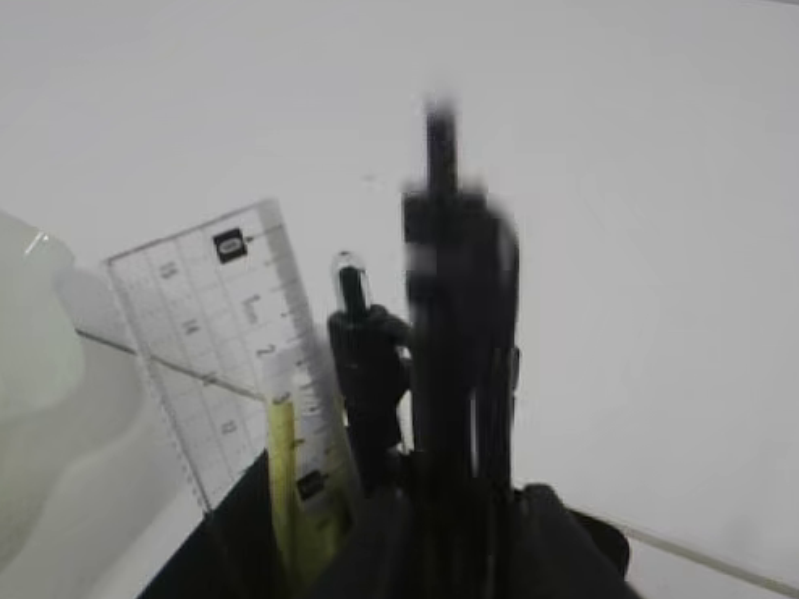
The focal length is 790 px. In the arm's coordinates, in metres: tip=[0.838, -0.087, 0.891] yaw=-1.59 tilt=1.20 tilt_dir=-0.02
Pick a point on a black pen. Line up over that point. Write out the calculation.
Black pen: pixel (369, 374)
Spot straight below the gripper: (457, 510)
Gap right in the picture: about -0.016 m
Gap up in the picture: about 0.030 m
Picture right, in the arm's axes = (cos(yaw), sin(yaw)) = (cos(-1.59), sin(-1.59)) = (-0.019, -1.000)
Picture up, in the arm's axes = (-sin(yaw), cos(yaw)) = (1.000, -0.019)
Move = gap right * picture right + gap up * picture up = -0.016 * (-0.019, -1.000) + 0.030 * (1.000, -0.019) = (0.030, 0.015) m
Goal = tip + move = (0.838, -0.087) + (0.030, 0.015) = (0.868, -0.072) m
Distance to move = sqrt(0.030^2 + 0.015^2) = 0.034 m
Lined up to begin with (within 0.02 m)? 0.034 >= 0.02, so no
